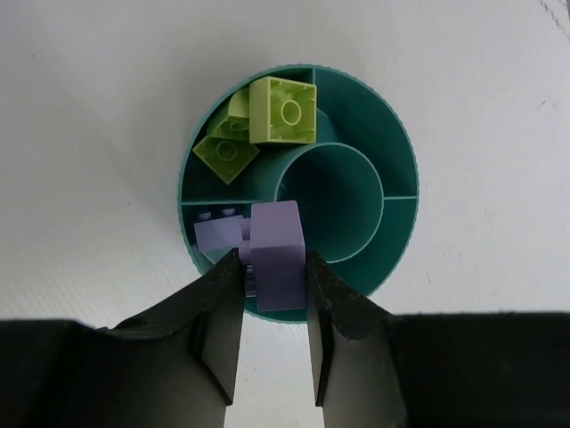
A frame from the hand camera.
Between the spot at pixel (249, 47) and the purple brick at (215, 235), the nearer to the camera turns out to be the purple brick at (215, 235).
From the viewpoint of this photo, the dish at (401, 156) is 23 cm away.
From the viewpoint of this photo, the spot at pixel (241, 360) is 30 cm away.
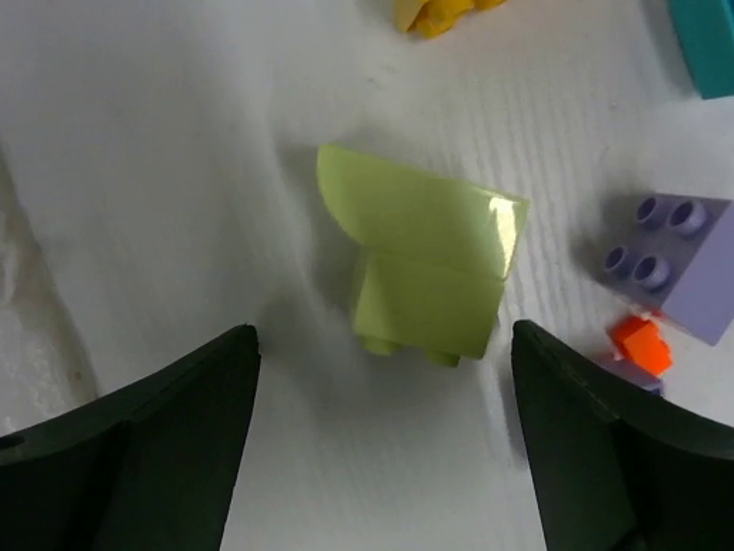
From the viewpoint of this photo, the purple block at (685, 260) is 13 cm away.
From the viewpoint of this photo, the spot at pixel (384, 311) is 13 cm away.
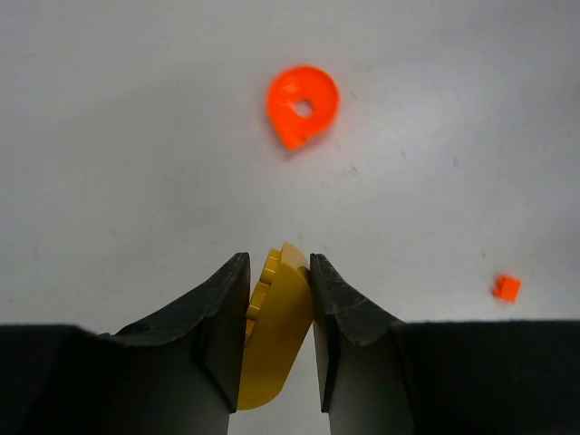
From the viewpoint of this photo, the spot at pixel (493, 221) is 23 cm away.
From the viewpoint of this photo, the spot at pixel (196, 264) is 25 cm away.
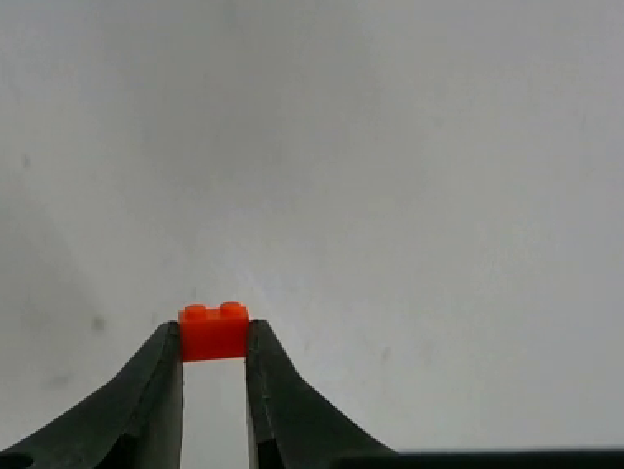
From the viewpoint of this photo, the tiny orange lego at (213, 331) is 14 cm away.
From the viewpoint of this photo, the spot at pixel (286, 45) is 28 cm away.
